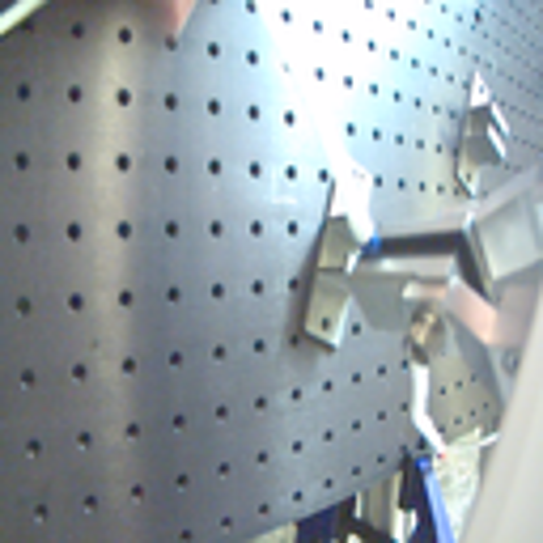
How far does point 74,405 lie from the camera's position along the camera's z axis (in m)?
0.19

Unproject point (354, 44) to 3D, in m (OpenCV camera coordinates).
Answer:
(0.054, -0.118, 0.286)

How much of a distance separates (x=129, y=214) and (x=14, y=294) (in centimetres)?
6.2

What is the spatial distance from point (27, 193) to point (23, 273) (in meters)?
0.03

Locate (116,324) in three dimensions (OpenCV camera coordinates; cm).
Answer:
(-7.5, 1.8, 20.2)

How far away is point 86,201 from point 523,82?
1.530 feet

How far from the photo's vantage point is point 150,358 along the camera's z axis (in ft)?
0.69

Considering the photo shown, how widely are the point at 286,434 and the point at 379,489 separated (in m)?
0.35

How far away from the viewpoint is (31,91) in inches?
6.95

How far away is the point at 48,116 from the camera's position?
0.18 meters

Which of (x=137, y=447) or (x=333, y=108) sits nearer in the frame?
(x=137, y=447)

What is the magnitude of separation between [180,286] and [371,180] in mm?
144

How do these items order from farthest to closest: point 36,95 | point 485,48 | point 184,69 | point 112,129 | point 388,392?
point 485,48 → point 388,392 → point 184,69 → point 112,129 → point 36,95

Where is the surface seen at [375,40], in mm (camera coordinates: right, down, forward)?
(72, -127, 299)

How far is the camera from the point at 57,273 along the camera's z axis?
18.6 centimetres

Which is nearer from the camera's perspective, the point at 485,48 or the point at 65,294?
the point at 65,294

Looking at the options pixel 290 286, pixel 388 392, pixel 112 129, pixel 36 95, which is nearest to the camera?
pixel 36 95

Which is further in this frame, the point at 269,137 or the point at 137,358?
the point at 269,137

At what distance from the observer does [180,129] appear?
0.718 feet

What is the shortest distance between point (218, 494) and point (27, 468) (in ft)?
0.34

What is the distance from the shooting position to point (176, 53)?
0.22m

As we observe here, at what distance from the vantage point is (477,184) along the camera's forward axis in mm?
369

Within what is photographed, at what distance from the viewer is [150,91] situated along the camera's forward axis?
0.21m
